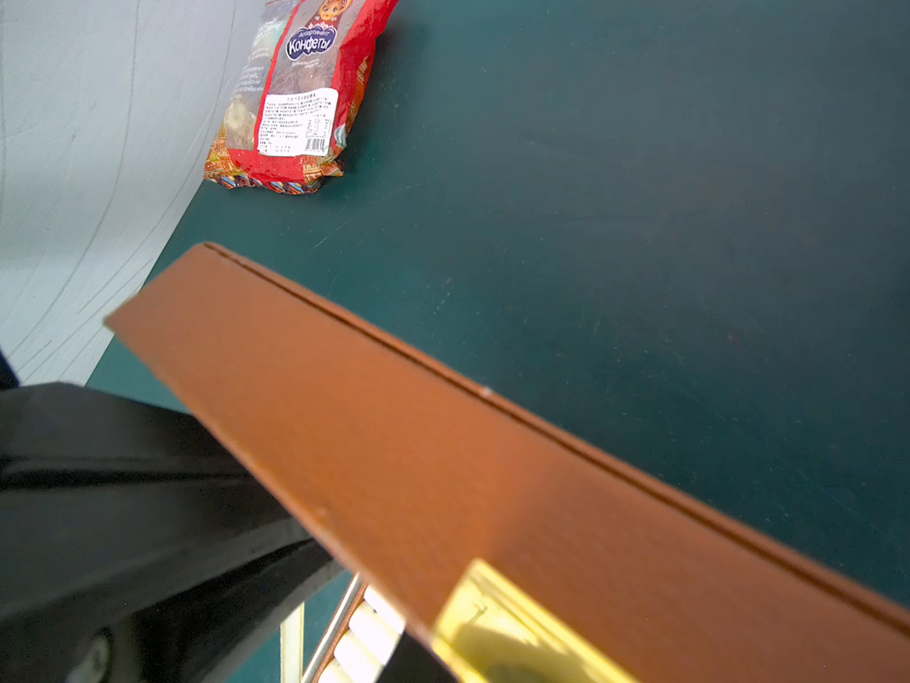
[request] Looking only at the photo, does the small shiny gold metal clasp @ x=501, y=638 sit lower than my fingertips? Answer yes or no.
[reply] yes
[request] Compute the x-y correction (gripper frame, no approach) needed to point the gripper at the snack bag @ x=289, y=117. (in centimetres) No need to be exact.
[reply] left by 19 and up by 10
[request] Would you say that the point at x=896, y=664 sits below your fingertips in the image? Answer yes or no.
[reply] yes
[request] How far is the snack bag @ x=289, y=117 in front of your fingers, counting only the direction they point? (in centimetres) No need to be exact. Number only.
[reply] 39
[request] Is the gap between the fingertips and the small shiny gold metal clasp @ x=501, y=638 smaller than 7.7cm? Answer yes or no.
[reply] yes
